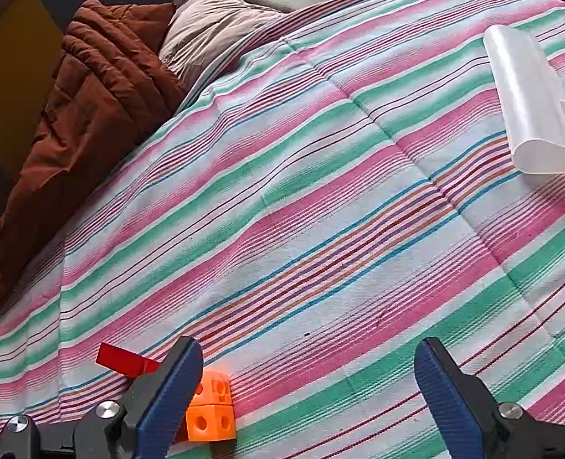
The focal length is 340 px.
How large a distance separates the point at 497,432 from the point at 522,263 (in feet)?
0.388

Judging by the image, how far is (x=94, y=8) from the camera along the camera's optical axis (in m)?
0.405

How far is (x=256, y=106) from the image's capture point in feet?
0.982

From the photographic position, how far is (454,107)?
0.713 feet

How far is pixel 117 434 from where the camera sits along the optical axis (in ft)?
0.215

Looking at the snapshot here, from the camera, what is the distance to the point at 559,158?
0.483 ft

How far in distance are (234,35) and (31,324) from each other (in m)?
0.431

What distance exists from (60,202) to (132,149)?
108mm

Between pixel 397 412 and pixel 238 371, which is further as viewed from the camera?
pixel 238 371

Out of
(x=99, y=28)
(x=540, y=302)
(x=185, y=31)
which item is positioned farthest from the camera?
(x=185, y=31)

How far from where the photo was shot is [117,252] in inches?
11.09

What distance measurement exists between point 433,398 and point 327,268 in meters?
0.112

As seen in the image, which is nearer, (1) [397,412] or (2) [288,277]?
(1) [397,412]

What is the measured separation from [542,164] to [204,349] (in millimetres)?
237

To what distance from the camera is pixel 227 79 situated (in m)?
0.369

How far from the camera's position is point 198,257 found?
0.240 meters

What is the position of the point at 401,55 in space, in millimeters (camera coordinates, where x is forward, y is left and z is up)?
(271, -107, 163)

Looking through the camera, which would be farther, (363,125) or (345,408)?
(363,125)

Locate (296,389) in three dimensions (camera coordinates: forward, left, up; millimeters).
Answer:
(164, -6, -83)

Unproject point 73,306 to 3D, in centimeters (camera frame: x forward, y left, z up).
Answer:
(27.3, 20.0, -6.9)

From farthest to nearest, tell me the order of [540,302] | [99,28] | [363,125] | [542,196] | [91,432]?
1. [99,28]
2. [363,125]
3. [542,196]
4. [540,302]
5. [91,432]

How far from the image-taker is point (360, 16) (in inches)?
13.23

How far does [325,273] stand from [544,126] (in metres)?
0.161
